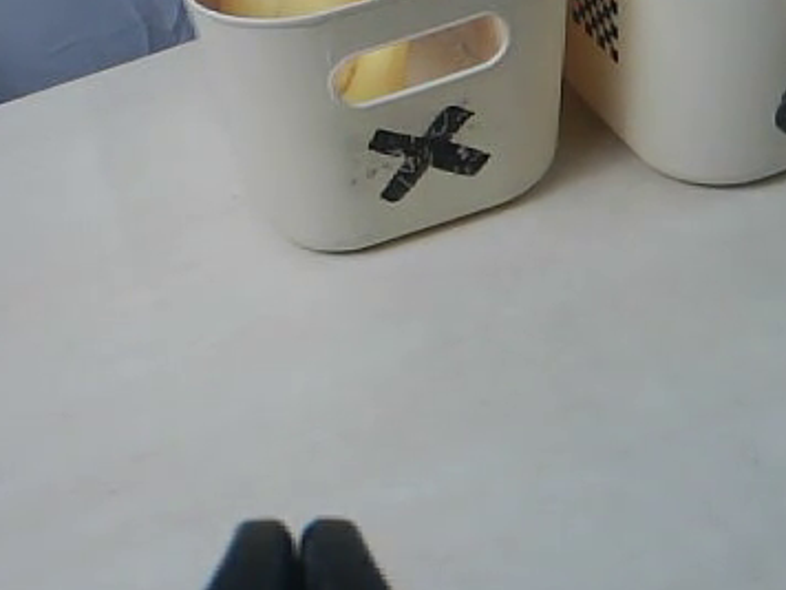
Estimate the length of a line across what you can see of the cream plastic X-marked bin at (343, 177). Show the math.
True size: about 16.4 cm
Opposite edges: (199, 38), (564, 38)
Size in pixels = 564 - 199 = 365 px
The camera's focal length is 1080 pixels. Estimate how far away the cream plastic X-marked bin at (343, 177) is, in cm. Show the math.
Depth = focal length * true size / size in pixels = 1080 * 16.4 / 365 = 48.5 cm
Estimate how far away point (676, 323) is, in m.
0.477
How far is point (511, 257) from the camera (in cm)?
52.4
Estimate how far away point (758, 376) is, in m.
0.451
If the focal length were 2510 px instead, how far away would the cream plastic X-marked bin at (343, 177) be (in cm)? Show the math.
Depth = focal length * true size / size in pixels = 2510 * 16.4 / 365 = 112.8 cm
